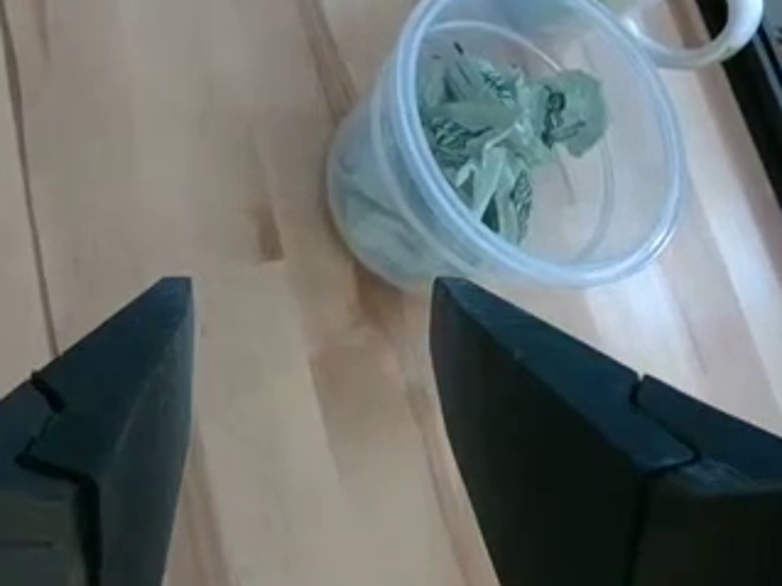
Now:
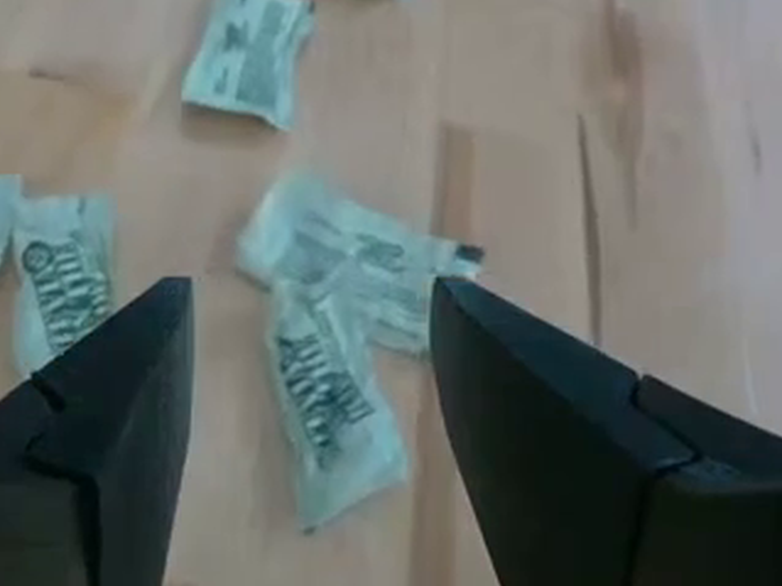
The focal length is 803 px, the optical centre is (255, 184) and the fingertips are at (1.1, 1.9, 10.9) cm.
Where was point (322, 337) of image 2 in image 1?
out of view
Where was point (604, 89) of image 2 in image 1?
out of view
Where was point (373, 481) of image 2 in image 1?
out of view
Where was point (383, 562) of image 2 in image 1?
out of view
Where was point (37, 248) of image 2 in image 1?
out of view
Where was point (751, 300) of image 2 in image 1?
[143, 91]
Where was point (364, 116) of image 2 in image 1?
out of view
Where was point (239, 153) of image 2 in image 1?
out of view
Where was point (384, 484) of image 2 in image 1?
out of view
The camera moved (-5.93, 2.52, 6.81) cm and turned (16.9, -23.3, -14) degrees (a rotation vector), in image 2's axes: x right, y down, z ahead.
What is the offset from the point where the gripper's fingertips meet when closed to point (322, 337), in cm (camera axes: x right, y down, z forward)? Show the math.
In image 1: out of view, so can't triangulate
Estimated depth ≈ 19.1 cm
Right of the camera = (x - centre x) · depth / focal length = (322 - 255) · 19.1 / 803 = 1.6 cm
Down from the camera = (y - centre y) · depth / focal length = (337 - 184) · 19.1 / 803 = 3.6 cm
Offset = (right, down, depth) - fingertips = (1.6, 3.6, 19.1) - (1.1, 1.9, 10.9) = (0.5, 1.7, 8.2) cm
Between the fingers? no
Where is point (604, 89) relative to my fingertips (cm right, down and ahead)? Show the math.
In image 1: out of view, so can't triangulate
Estimated depth ≈ 25.1 cm
Right of the camera = (x - centre x) · depth / focal length = (604 - 255) · 25.1 / 803 = 10.9 cm
Down from the camera = (y - centre y) · depth / focal length = (89 - 184) · 25.1 / 803 = -3.0 cm
Offset = (right, down, depth) - fingertips = (10.9, -3.0, 25.1) - (1.1, 1.9, 10.9) = (9.8, -4.9, 14.2) cm
Between the fingers? no
